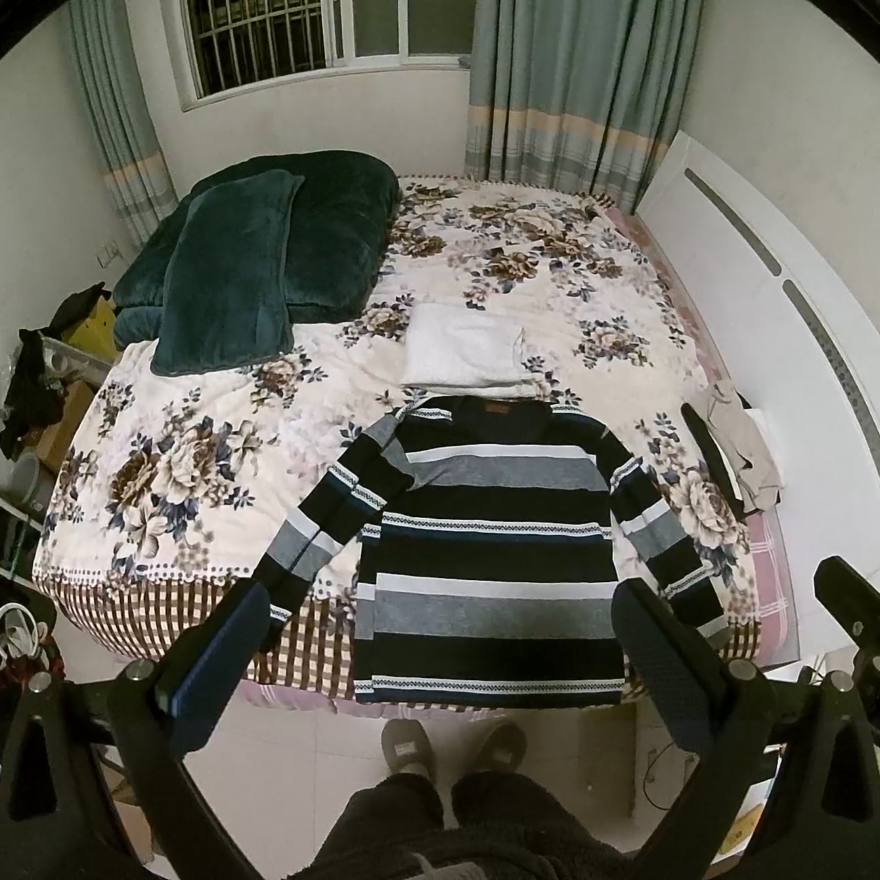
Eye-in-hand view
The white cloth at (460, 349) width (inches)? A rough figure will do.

Just about 10 in.

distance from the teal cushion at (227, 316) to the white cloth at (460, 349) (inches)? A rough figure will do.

It comes to 23 in.

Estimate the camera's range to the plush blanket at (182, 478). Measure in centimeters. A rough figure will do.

Its depth is about 77 cm.

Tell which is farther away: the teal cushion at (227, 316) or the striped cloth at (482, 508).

The teal cushion, it's more distant.

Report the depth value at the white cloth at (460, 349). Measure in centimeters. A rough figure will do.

87 cm or so.

